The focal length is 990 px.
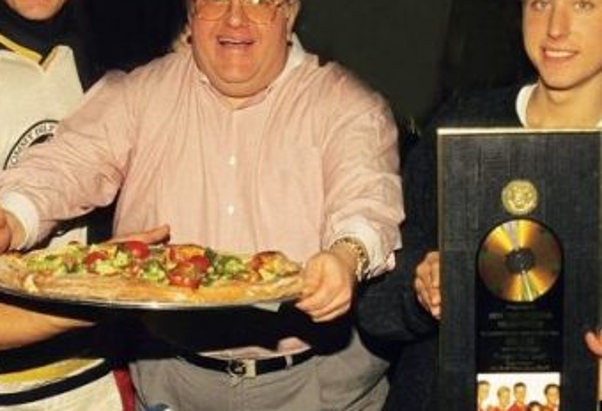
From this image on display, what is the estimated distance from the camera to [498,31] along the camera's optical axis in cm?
867

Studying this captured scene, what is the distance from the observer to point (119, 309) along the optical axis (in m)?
1.92

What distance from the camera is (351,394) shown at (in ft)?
7.51

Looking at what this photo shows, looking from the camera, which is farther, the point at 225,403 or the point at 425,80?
the point at 425,80

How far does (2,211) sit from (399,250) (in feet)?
2.55

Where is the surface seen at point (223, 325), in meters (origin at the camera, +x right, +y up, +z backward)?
(-0.17, -0.27, -2.27)

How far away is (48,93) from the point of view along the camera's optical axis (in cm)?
235

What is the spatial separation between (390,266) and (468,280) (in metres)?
0.29

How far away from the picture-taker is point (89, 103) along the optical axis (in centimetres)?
230

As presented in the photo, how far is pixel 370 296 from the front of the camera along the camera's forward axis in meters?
2.02

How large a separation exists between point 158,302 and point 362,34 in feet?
23.1

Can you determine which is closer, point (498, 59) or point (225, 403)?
point (225, 403)

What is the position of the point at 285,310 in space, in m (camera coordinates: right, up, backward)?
(-0.03, -0.24, -2.25)

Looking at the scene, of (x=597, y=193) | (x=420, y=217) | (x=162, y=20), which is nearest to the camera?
(x=597, y=193)

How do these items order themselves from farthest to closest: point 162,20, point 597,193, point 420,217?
1. point 162,20
2. point 420,217
3. point 597,193

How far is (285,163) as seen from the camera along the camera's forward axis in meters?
2.22

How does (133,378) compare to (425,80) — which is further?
(425,80)

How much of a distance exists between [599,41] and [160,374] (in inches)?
48.4

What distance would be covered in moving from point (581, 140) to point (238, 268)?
733mm

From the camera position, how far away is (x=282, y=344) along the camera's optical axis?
2243 millimetres

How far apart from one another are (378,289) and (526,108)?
1.56ft

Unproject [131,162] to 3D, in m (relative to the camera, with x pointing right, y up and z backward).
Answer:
(-0.38, 0.10, -2.31)

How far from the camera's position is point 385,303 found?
1988 mm
